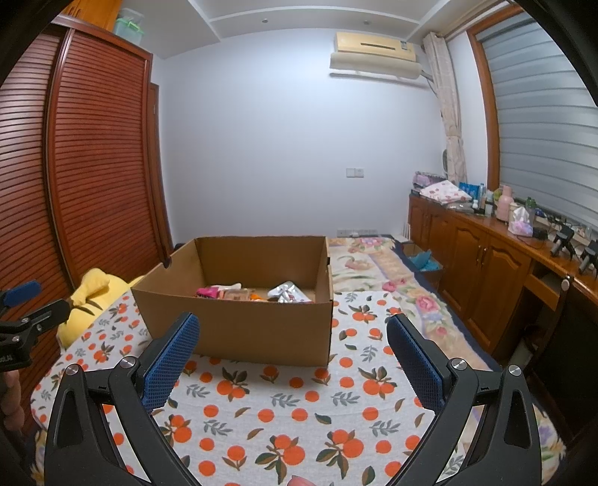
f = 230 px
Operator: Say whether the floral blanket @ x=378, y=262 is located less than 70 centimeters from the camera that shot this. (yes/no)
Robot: No.
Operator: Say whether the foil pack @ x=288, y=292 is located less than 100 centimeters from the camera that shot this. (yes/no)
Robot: Yes.
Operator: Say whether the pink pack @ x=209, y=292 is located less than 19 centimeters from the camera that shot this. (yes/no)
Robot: No.
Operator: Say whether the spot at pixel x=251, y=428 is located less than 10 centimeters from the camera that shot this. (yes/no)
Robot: No.
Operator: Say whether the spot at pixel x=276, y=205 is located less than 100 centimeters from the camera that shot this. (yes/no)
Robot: No.
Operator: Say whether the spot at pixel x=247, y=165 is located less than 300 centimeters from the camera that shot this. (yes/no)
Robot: Yes.
